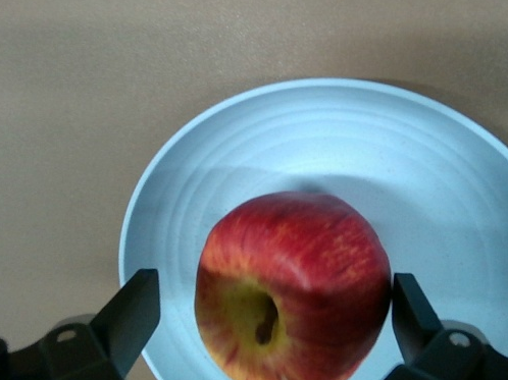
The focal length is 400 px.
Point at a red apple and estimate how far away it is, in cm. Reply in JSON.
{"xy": [293, 289], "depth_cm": 13.0}
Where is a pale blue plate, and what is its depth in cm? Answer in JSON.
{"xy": [451, 171], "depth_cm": 16.0}
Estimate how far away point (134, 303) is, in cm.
12.9
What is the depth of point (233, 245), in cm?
14.2
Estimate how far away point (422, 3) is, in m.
0.16
